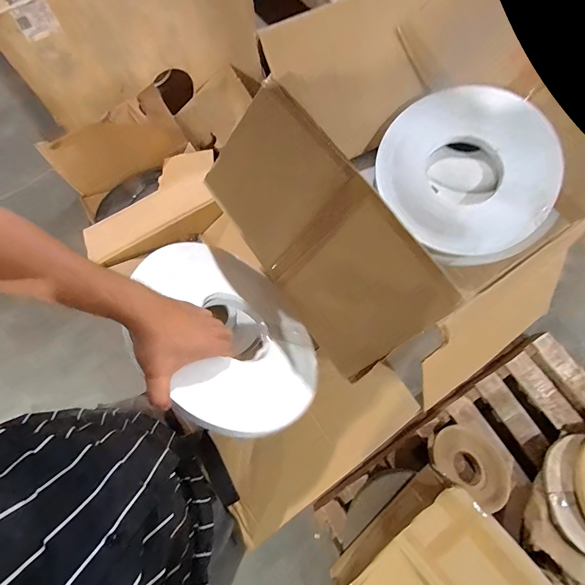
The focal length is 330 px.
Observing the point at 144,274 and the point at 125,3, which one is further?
the point at 125,3

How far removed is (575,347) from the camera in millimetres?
1531

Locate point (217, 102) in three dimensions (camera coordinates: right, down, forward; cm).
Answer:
(-34.4, -87.4, 152.2)

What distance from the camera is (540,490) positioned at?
1.116 metres

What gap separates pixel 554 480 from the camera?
1116 mm

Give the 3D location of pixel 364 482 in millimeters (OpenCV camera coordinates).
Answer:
(251, 667, 1162)

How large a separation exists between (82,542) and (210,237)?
72.0cm

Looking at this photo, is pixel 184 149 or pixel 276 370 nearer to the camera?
pixel 276 370

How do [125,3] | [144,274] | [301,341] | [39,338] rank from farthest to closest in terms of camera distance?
[39,338] > [125,3] > [301,341] > [144,274]

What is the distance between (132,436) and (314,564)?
1.129m

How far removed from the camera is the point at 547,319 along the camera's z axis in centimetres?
151.0

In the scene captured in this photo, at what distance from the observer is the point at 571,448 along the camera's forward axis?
113.9 centimetres

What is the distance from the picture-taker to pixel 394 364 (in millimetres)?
1390

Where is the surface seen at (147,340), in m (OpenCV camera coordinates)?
(-0.173, 0.057, 0.393)

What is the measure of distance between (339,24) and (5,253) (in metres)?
0.555

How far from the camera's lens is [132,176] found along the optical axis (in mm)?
1244

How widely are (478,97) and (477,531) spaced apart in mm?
1007

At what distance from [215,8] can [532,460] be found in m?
2.042

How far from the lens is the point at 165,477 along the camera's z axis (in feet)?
1.243

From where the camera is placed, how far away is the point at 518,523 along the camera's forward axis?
43.29 inches

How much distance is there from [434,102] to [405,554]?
3.390 feet

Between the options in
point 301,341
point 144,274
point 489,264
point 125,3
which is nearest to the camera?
point 144,274

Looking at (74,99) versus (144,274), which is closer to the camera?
(144,274)
